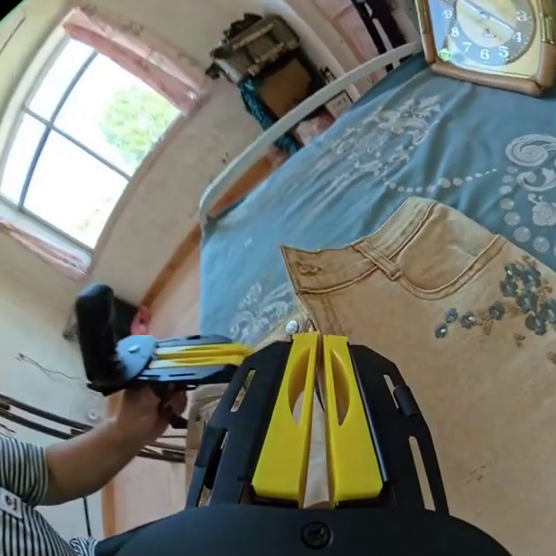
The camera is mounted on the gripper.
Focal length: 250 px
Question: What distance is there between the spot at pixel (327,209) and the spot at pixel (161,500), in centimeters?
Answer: approx. 221.4 cm

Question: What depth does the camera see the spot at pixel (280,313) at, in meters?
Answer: approx. 0.382 m

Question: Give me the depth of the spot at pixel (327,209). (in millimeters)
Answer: approx. 452 mm

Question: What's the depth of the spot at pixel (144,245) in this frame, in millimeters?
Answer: approx. 3232 mm

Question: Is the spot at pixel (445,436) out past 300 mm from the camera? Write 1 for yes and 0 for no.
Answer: 0

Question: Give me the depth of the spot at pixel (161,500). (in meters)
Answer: approx. 1.325 m

